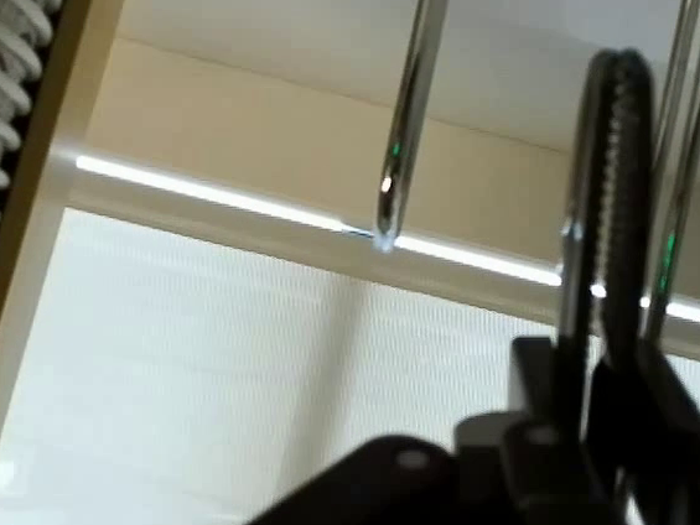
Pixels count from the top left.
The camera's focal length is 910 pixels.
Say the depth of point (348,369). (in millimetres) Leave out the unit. 899
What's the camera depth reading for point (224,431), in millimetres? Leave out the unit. 898
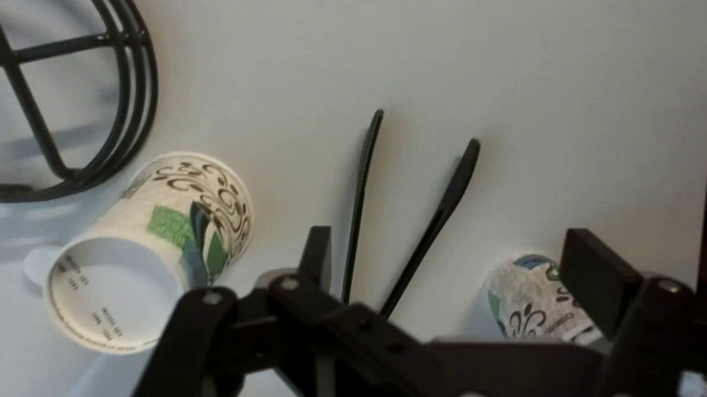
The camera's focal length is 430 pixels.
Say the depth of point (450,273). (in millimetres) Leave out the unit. 334
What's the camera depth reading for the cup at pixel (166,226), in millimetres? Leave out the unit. 210
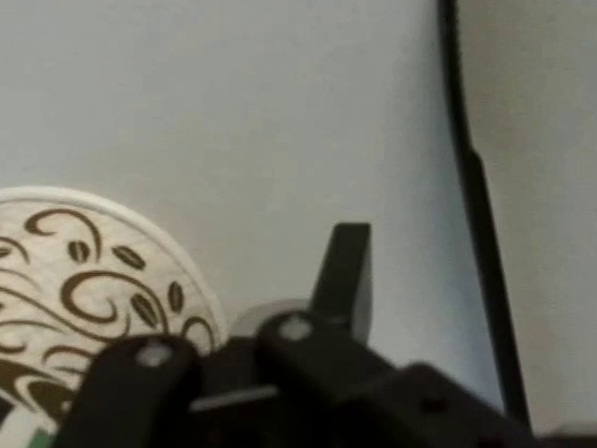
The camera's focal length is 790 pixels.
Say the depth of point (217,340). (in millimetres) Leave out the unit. 216
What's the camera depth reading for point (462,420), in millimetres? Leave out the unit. 89
